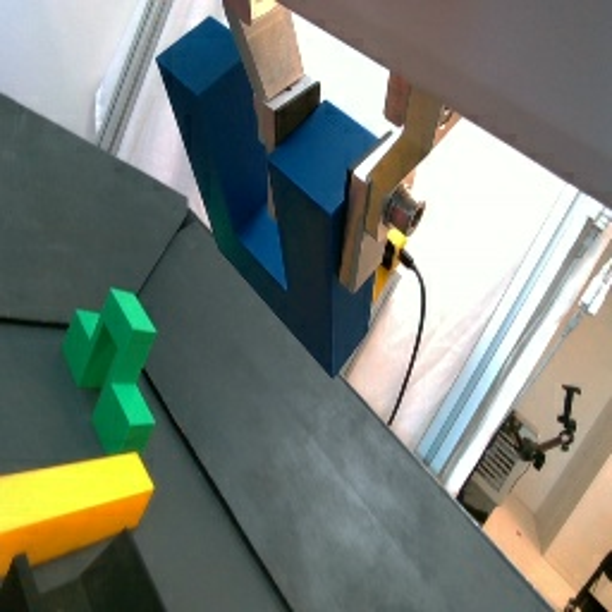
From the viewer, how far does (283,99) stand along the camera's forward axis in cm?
12.7

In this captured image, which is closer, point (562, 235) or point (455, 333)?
point (562, 235)

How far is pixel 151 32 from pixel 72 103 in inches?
8.52

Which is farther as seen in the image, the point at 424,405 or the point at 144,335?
the point at 424,405

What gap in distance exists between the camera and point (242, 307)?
22.97 inches

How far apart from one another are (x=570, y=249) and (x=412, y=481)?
0.29 m

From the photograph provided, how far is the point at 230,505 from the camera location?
43.6 cm

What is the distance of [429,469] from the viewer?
50.5 cm

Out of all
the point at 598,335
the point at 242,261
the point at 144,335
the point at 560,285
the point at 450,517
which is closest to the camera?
the point at 242,261

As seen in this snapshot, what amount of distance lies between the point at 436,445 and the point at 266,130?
47.5 cm

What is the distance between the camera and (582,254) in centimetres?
45.4

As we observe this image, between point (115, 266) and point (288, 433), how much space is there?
32.0 cm

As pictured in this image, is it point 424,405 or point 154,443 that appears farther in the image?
point 424,405

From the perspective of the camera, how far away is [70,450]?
0.37 metres

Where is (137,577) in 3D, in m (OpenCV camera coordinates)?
(-0.123, 0.154, 0.282)

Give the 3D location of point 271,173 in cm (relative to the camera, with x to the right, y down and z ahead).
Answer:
(-1.0, -3.5, 13.1)

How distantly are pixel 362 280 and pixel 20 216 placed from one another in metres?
0.49

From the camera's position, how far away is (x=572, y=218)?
44.9 centimetres

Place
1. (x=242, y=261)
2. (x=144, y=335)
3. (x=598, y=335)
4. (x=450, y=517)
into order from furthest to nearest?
(x=598, y=335) > (x=450, y=517) > (x=144, y=335) > (x=242, y=261)

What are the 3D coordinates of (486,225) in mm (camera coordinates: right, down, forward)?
(264, -87, 523)

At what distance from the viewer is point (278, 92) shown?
0.13 meters

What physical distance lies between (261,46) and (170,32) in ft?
2.83

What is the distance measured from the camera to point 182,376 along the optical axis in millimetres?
521
